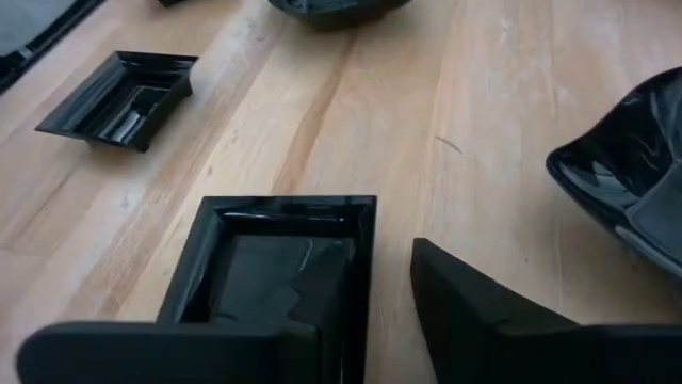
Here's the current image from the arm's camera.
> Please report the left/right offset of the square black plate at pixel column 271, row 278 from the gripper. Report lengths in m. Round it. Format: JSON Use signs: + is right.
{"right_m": -0.03}
